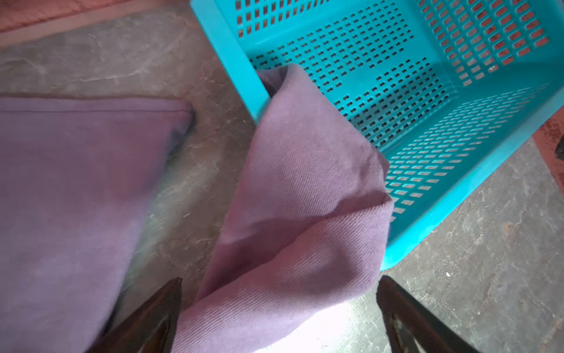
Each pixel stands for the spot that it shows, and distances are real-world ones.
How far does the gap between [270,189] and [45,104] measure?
23.6cm

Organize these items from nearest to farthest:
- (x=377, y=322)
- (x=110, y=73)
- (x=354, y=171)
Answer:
(x=354, y=171), (x=110, y=73), (x=377, y=322)

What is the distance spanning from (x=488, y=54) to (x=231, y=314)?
15.88 inches

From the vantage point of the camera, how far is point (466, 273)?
0.266 meters

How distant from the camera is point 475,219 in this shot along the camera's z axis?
0.281 metres

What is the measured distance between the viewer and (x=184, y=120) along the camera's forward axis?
21.2cm

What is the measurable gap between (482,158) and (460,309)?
214 mm

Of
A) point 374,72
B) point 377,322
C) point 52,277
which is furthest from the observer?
point 374,72

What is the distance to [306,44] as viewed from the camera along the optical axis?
256 millimetres

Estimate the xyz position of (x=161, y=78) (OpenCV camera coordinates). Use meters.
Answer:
(-0.128, -0.097, 0.214)

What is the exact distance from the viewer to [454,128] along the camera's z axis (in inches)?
8.98

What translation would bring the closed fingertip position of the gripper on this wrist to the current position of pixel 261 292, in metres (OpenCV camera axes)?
(-0.010, 0.013, 0.021)

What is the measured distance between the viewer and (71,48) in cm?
19.9

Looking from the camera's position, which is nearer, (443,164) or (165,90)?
(443,164)

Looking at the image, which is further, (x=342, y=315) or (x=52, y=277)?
(x=342, y=315)

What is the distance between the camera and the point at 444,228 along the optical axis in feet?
0.878

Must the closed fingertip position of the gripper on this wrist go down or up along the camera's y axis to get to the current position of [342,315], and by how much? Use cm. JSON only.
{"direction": "down", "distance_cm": 9.6}

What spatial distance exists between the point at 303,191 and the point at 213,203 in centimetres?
12.3

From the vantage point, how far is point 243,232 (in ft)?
0.431

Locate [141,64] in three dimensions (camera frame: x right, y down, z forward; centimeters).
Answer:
(-14.8, -11.0, 21.1)

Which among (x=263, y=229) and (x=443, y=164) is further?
(x=443, y=164)

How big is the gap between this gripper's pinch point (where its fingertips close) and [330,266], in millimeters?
32

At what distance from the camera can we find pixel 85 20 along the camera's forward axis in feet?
0.679

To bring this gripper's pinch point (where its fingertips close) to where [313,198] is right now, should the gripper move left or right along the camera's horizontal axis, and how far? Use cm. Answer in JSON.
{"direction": "right", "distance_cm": 2.1}

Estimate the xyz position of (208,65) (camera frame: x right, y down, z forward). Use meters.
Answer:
(-0.082, -0.118, 0.228)

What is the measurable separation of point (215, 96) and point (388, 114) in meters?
0.225

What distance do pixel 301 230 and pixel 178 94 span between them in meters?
0.193
